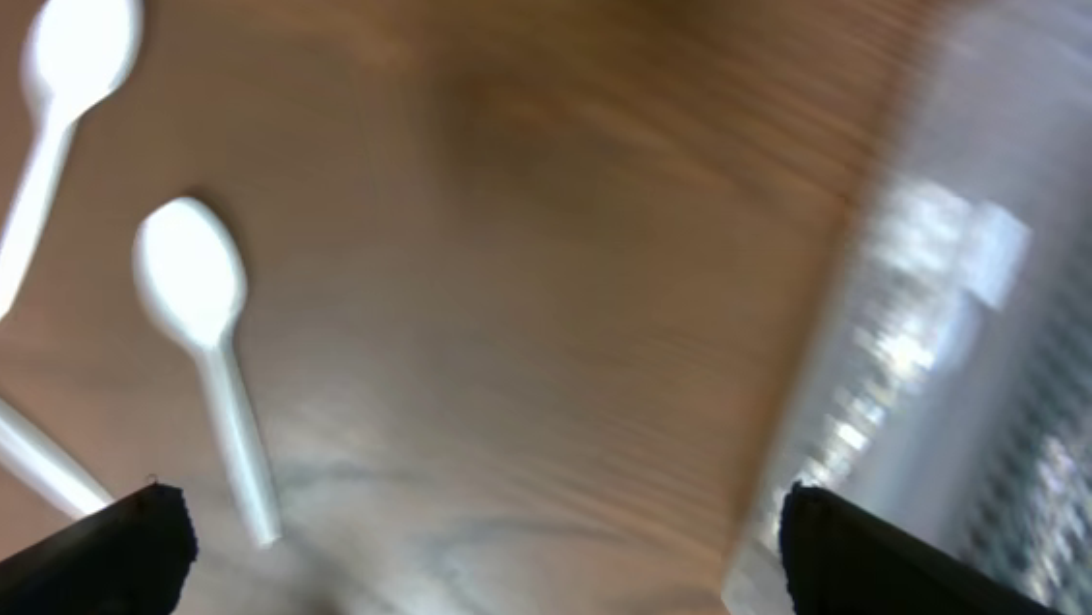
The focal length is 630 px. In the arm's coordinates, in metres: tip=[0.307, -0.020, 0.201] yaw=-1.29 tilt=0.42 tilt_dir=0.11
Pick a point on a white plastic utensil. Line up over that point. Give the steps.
White plastic utensil: at (188, 265)
Going straight down, the gripper lands at: (442, 351)
Error right in the image ≈ -0.121 m
Error up in the image ≈ 0.040 m
Image right, in the arm's axes = (cos(yaw), sin(yaw)) = (cos(-1.29), sin(-1.29)) = (0.277, -0.961)
Image up, in the arm's axes = (-sin(yaw), cos(yaw)) = (0.961, 0.277)
Move = error right × image right + error up × image up = -0.121 × (0.277, -0.961) + 0.040 × (0.961, 0.277) = (0.005, 0.127) m
Goal = tip + move = (0.307, -0.020) + (0.005, 0.127) = (0.312, 0.107) m
Distance to move = √(0.005² + 0.127²) = 0.127 m
Lined up to begin with (within 0.02 m)? 0.127 ≥ 0.02, so no
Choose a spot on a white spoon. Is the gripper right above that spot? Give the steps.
White spoon: at (80, 47)
Going straight down, the gripper lands at: (442, 351)
Error right in the image ≈ -0.168 m
Error up in the image ≈ 0.139 m
Image right, in the arm's axes = (cos(yaw), sin(yaw)) = (cos(-1.29), sin(-1.29)) = (0.277, -0.961)
Image up, in the arm's axes = (-sin(yaw), cos(yaw)) = (0.961, 0.277)
Move = error right × image right + error up × image up = -0.168 × (0.277, -0.961) + 0.139 × (0.961, 0.277) = (0.087, 0.200) m
Goal = tip + move = (0.307, -0.020) + (0.087, 0.200) = (0.394, 0.180) m
Distance to move = √(0.087² + 0.200²) = 0.218 m
Lined up (within 0.02 m)? 0.218 ≥ 0.02, so no
